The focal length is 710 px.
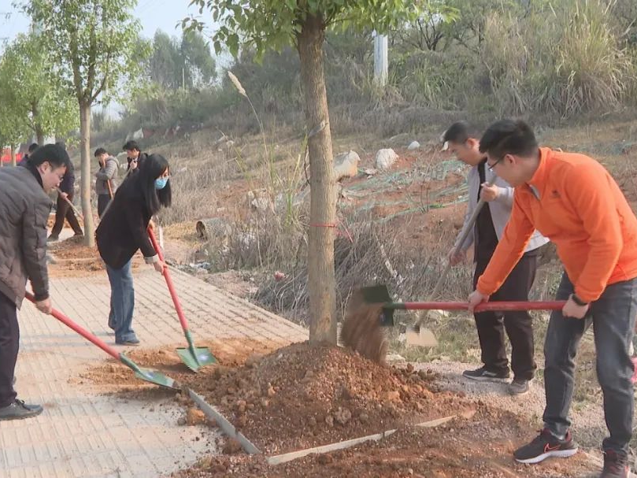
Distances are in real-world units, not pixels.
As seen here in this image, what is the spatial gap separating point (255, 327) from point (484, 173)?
2815mm

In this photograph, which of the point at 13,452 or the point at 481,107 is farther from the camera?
the point at 481,107

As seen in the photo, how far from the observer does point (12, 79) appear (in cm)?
1574

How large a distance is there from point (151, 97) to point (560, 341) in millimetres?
11009

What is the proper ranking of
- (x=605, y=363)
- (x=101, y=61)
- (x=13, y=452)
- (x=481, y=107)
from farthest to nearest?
(x=481, y=107) → (x=101, y=61) → (x=13, y=452) → (x=605, y=363)

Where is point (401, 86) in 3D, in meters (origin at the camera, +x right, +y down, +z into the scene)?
(2.31, -4.26, 19.68)

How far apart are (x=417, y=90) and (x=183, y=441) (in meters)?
15.9

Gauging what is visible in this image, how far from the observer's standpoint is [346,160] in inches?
558

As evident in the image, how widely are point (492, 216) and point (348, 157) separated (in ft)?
32.7

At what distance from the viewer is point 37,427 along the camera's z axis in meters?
4.26

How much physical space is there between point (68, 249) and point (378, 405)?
9050 millimetres

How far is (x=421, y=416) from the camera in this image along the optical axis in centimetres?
397

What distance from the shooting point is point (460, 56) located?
59.4 feet

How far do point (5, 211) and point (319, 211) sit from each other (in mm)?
1824

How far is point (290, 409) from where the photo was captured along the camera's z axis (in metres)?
3.92

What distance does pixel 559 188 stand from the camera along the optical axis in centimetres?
317

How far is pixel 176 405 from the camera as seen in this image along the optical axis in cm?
453

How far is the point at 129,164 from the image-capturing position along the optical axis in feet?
29.0

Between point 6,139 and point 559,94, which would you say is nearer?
point 559,94

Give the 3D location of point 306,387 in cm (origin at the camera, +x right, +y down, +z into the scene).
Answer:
(-7, 84, 402)

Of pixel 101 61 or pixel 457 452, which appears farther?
pixel 101 61

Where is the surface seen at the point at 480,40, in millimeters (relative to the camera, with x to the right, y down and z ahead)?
(4131, -5052, 17875)

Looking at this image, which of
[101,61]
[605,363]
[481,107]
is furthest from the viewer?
[481,107]
